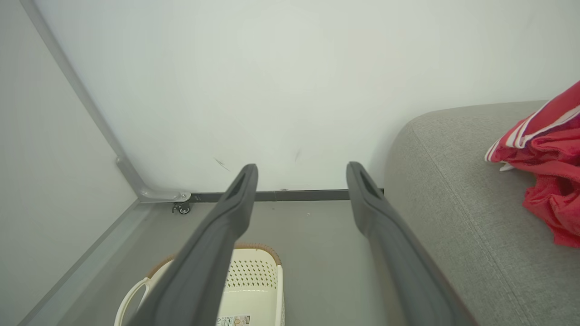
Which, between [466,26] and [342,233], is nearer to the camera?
[466,26]

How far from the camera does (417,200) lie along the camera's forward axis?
363mm

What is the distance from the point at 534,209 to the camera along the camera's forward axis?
0.722 ft

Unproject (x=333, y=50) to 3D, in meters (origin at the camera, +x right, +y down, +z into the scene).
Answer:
(0.094, -0.243, 0.485)

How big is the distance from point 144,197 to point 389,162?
2.668ft

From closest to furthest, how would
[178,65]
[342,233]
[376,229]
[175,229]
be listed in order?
1. [376,229]
2. [178,65]
3. [342,233]
4. [175,229]

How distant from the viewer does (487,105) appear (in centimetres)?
43.5

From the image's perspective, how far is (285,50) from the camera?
50.2 centimetres

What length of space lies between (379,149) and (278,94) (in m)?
0.310

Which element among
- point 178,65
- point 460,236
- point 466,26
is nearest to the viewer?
point 460,236

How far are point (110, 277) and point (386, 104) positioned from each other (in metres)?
0.921

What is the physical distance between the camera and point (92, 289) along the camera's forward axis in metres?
0.630

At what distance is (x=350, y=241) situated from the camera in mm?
641

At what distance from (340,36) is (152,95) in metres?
0.524

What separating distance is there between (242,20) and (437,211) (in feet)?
1.680

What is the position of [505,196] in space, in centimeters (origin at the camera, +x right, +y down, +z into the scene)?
(25.1, 4.0, 25.5)

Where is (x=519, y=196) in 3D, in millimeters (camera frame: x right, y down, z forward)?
(261, 39, 247)

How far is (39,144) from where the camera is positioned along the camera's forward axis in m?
0.534

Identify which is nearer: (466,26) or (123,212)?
(466,26)

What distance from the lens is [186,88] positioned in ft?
1.959

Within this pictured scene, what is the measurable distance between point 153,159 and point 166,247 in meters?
0.298

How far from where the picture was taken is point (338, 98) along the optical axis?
21.60 inches
